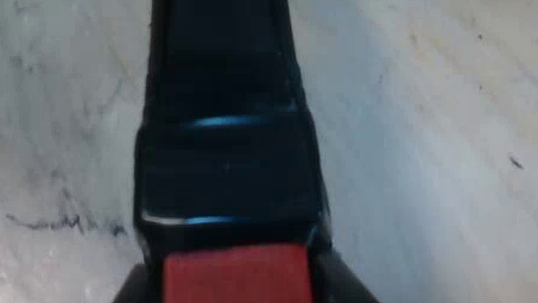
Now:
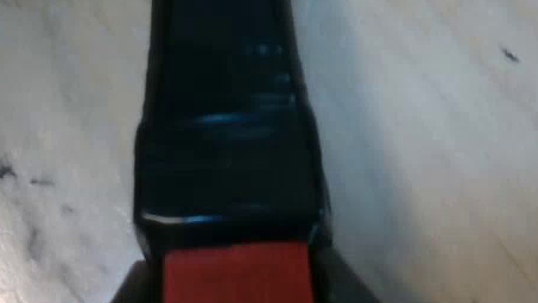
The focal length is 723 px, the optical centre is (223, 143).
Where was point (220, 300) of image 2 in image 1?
moved
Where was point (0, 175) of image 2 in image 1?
[115, 233]
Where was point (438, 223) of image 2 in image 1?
[457, 291]
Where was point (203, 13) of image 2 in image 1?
moved
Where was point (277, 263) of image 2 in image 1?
moved
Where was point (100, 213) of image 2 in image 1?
hidden
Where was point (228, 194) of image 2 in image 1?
moved
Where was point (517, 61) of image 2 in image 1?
[521, 168]
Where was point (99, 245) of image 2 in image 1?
hidden
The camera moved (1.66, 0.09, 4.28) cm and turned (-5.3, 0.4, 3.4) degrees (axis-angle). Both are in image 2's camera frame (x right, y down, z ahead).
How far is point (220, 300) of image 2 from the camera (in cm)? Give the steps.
Match in image 1: it moved, so can't triangulate
Estimated depth ≈ 9.0 cm
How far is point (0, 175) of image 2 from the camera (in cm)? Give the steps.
Match in image 1: (115, 233)
Lens distortion: small
Without the rotation = (115, 233) rotated by (5.3, -0.4, -3.4) degrees = (114, 172)
Disparity in x = 114 - 0 = 114 px
Pixels from centre = 114 - 223 = -109 px
Depth = (focal length × move right - pixels from centre × move ahead) / disparity = (723 × 1.66 - (-109) × 4.28) / 114 = (1200.18 - (-466.52)) / 114 = 1666.7 / 114 = 14.6 cm
